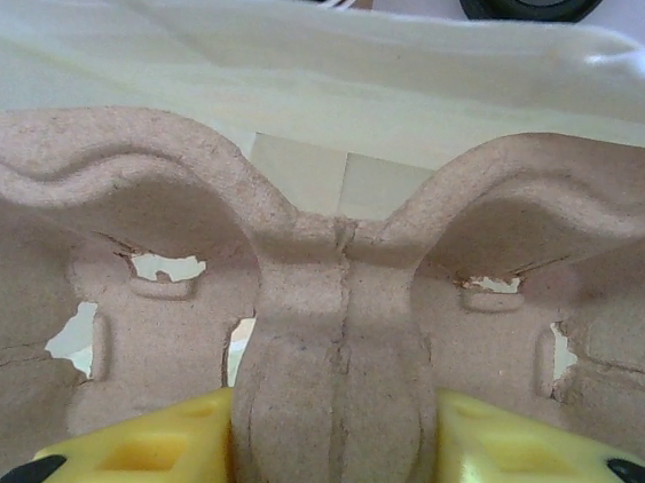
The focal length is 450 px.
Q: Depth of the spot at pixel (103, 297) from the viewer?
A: 114 millimetres.
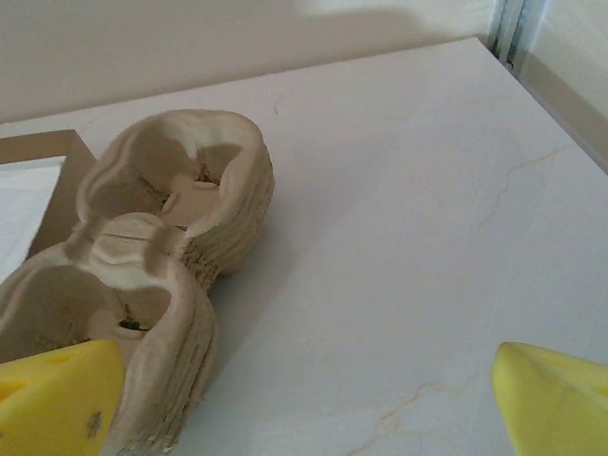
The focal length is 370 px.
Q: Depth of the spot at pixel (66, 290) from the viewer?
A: 192 millimetres.
